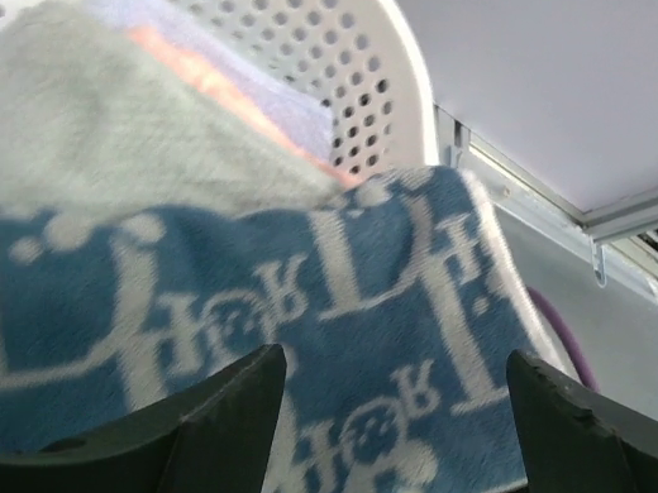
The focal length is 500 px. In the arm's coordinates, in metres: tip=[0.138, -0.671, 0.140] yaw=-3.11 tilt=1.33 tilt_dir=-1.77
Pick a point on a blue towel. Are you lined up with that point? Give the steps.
Blue towel: pixel (390, 293)
Where the gripper would land if lowered vertically: (332, 378)
Error right in the image ≈ 0.013 m
Error up in the image ≈ 0.031 m
Image right, in the arm's axes = (cos(yaw), sin(yaw)) = (cos(-3.11), sin(-3.11)) = (-1.000, -0.032)
Image up, in the arm's axes = (-sin(yaw), cos(yaw)) = (0.032, -1.000)
Move = error right · image right + error up · image up = 0.013 · (-1.000, -0.032) + 0.031 · (0.032, -1.000) = (-0.012, -0.031) m
Target = tip + move = (0.138, -0.671) + (-0.012, -0.031) = (0.126, -0.702) m
Length of the move = √((-0.012)² + (-0.031)²) = 0.033 m
Lined up (within 0.02 m)? 0.033 ≥ 0.02, so no
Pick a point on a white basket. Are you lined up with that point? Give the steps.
White basket: pixel (342, 47)
Where the gripper would land if lowered vertically: (332, 378)
Error right in the image ≈ 0.005 m
Error up in the image ≈ 0.172 m
Image right, in the arm's axes = (cos(yaw), sin(yaw)) = (cos(-3.11), sin(-3.11)) = (-1.000, -0.032)
Image up, in the arm's axes = (-sin(yaw), cos(yaw)) = (0.032, -1.000)
Move = error right · image right + error up · image up = 0.005 · (-1.000, -0.032) + 0.172 · (0.032, -1.000) = (0.001, -0.172) m
Target = tip + move = (0.138, -0.671) + (0.001, -0.172) = (0.139, -0.843) m
Length of the move = √(0.001² + (-0.172)²) = 0.172 m
Lined up (within 0.02 m)? 0.172 ≥ 0.02, so no
